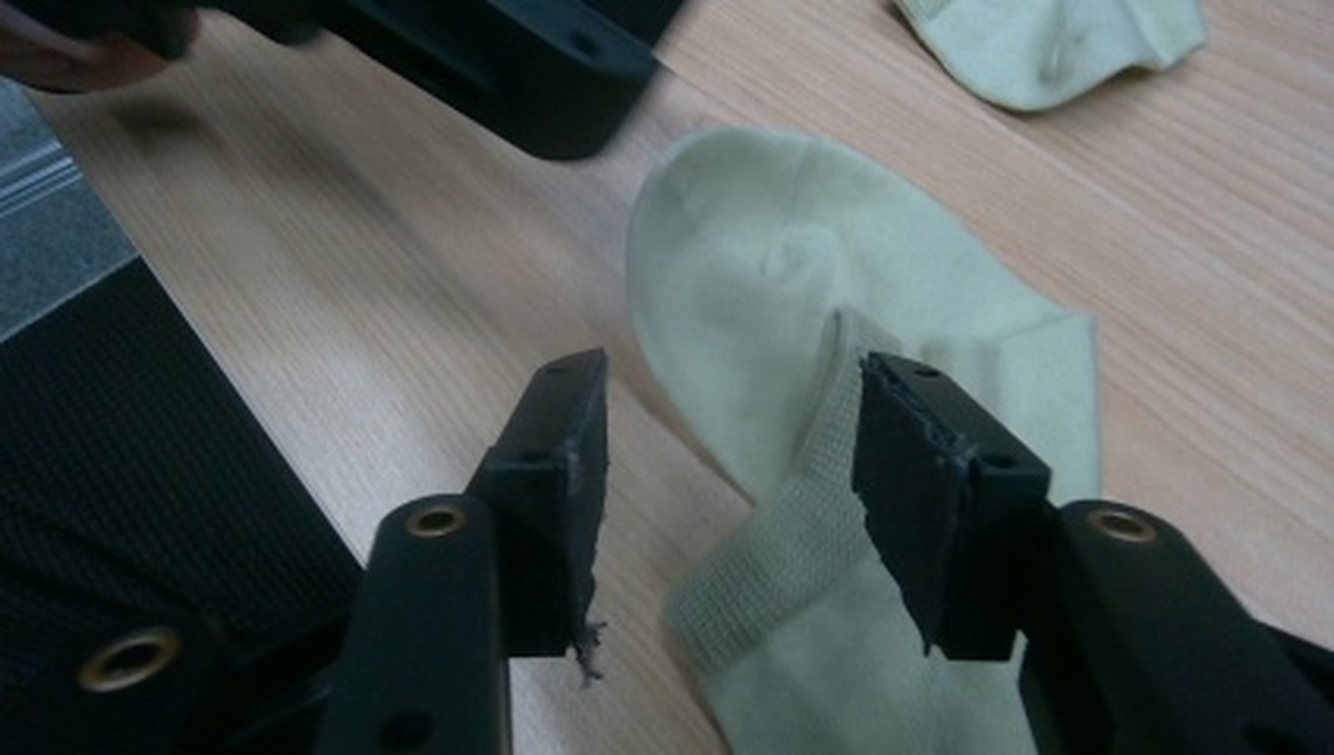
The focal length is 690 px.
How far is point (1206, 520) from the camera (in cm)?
13.1
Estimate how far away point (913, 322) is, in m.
0.15
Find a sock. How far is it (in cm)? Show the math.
Location: (1030, 51)
Edges: (936, 55), (1184, 55)
Apparent size = 1184 - 936 = 248 px
Physical size ~ 6.0 cm
Distance = focal length * physical size / apparent size = 690 * 6.0 / 248 = 16.7 cm
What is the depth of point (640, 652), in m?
0.12
